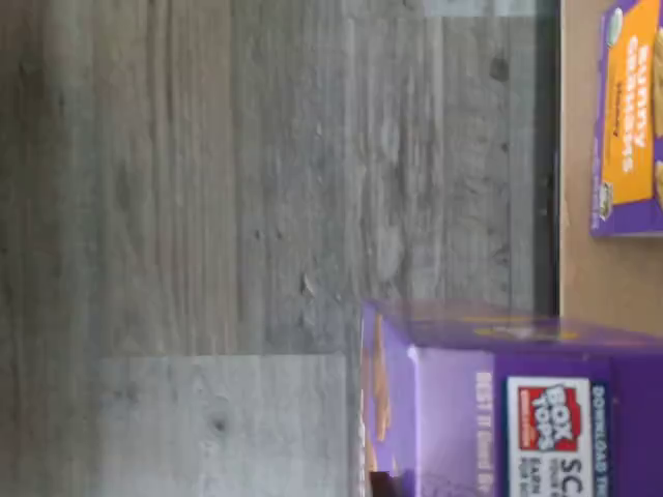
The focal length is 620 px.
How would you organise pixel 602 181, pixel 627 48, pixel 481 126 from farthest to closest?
pixel 481 126 > pixel 602 181 > pixel 627 48

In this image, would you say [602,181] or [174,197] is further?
[174,197]

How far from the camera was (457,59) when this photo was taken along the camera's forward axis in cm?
46.1

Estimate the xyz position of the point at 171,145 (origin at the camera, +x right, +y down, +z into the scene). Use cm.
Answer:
(-12.6, -8.5, 46.6)

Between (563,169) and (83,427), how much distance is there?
0.387 m

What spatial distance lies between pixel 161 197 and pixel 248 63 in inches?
4.65

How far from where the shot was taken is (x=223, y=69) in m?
0.464

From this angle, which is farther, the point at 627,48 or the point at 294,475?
the point at 294,475

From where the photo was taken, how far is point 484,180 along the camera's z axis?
46.2cm

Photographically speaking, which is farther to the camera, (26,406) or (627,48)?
(26,406)

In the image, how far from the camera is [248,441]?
46.8cm

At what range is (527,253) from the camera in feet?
1.518

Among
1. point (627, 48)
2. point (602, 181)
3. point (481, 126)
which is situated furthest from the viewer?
point (481, 126)

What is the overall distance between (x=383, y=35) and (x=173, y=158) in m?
0.180

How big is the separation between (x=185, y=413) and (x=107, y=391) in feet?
0.200

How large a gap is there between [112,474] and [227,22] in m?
0.347

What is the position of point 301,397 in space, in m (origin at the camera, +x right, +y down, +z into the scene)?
(-0.029, 0.103, 0.467)

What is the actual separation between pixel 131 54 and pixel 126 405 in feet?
0.856

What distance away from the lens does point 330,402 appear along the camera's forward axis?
0.466 meters

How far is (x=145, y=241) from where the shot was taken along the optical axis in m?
0.467

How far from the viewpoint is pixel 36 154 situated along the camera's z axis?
0.468 metres

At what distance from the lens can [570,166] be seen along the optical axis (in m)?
0.394

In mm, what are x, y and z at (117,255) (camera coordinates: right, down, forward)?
(-166, -3, 468)
